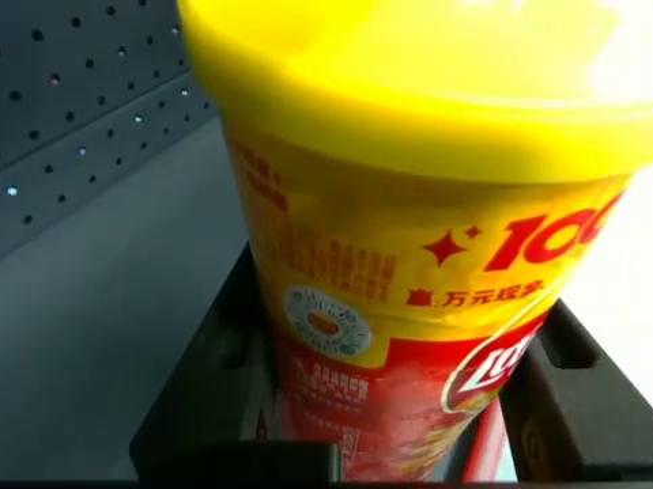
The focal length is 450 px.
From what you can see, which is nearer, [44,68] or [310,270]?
[310,270]

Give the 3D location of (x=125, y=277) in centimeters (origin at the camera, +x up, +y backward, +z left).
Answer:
(-2.1, -28.8, 12.6)

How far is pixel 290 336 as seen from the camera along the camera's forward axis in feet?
0.269

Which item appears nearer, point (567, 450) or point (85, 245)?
point (567, 450)

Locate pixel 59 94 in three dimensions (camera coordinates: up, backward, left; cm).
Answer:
(9.4, -28.8, 16.7)

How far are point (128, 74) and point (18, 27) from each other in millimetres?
80

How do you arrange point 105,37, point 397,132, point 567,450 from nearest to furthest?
1. point 397,132
2. point 567,450
3. point 105,37

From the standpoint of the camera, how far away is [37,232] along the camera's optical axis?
30.6 cm

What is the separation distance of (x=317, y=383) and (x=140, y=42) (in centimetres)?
32.5

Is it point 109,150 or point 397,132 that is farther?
point 109,150

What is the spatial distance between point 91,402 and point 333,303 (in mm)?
215

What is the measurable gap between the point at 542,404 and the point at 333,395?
0.124 ft

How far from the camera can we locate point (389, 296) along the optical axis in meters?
0.063

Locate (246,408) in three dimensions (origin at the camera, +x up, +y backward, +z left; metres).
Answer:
(-0.027, -0.073, 0.013)

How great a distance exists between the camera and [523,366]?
84 mm

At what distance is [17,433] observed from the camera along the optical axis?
22.0 cm

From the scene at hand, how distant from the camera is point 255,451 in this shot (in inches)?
2.48

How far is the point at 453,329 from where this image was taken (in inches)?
2.64

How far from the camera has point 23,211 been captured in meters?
0.293

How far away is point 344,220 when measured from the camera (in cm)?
5.6

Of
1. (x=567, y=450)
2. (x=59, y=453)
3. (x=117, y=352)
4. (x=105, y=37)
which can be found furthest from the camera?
(x=105, y=37)

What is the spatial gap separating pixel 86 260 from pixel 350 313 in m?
0.277

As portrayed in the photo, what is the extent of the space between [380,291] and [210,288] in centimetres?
23.8
